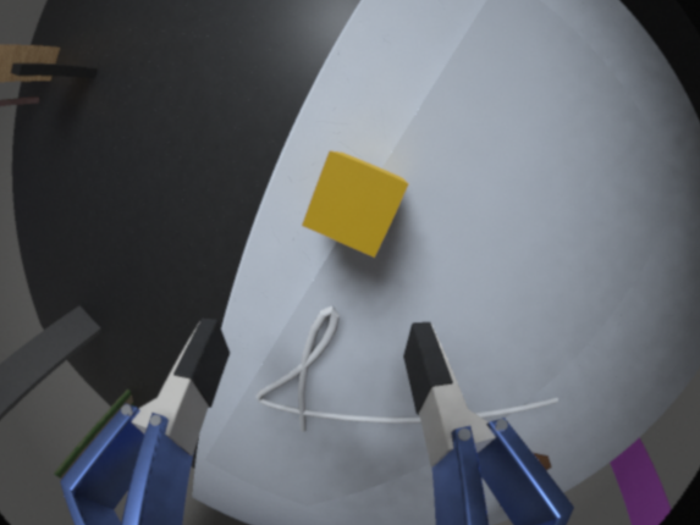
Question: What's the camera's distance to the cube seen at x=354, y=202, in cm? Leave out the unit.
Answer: 10.0

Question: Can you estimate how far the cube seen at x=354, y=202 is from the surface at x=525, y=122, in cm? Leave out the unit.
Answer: 10.3

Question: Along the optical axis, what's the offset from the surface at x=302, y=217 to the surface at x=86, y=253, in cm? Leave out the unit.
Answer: 111.1

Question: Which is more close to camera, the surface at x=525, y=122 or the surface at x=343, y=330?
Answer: surface at x=525, y=122

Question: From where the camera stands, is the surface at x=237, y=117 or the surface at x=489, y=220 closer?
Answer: surface at x=489, y=220

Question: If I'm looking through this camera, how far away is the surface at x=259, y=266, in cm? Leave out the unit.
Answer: 15.7

